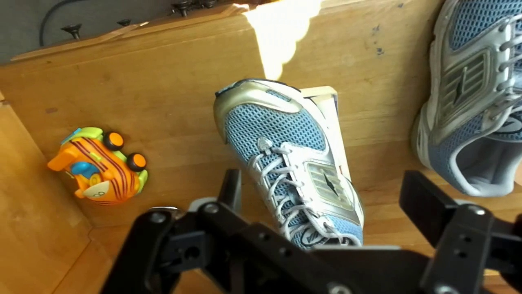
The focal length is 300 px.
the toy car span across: 117 mm
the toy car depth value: 410 mm
